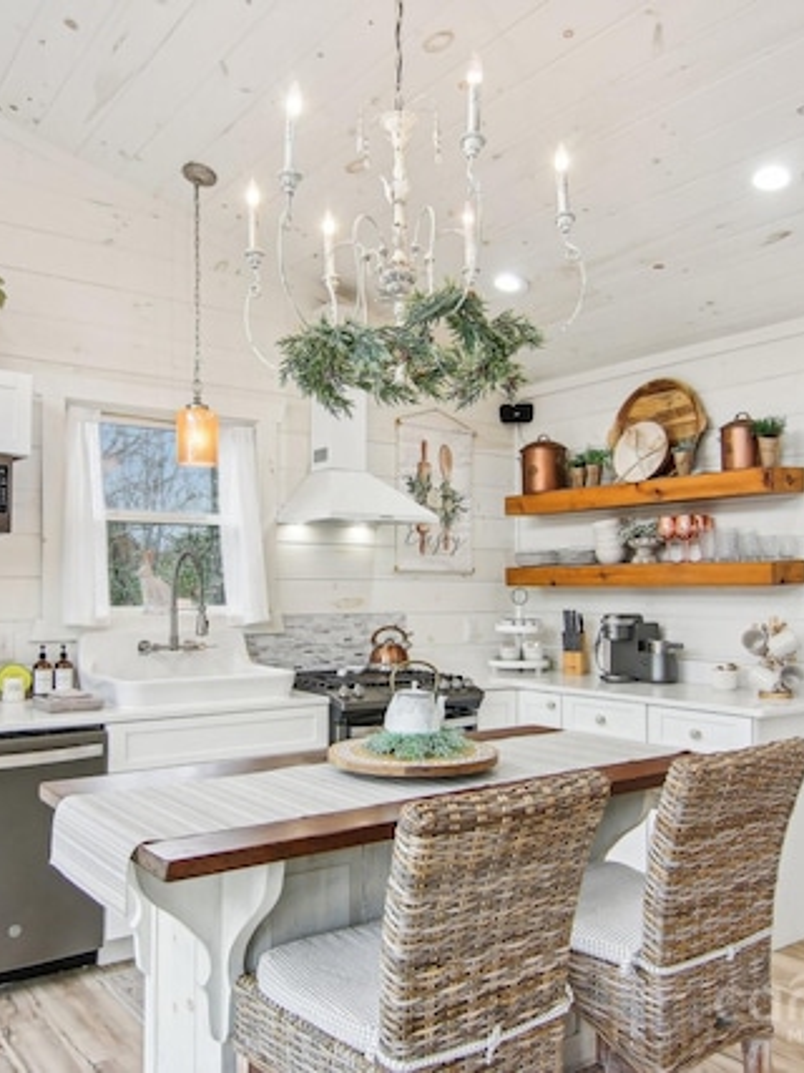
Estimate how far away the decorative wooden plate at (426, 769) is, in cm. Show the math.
Endpoints: (326, 758), (497, 761)
Real size ≈ 39.5 cm
Apparent size = √((497 − 326)² + (761 − 758)²) = 171 px
Focal length ≈ 920 px
Depth = focal length × real size ÷ apparent size = 920 × 39.5 ÷ 171 = 212.5 cm
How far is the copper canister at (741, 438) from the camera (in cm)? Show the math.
Endpoints: (740, 412), (742, 470)
Real size ≈ 24.0 cm
Apparent size = √((742 − 740)² + (470 − 412)²) = 58 px
Depth = focal length × real size ÷ apparent size = 920 × 24.0 ÷ 58 = 380.7 cm
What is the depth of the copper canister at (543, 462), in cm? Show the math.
Endpoints: (542, 436), (542, 493)
Real size ≈ 30.0 cm
Apparent size = 493 − 436 = 57 px
Depth = focal length × real size ÷ apparent size = 920 × 30.0 ÷ 57 = 484.2 cm
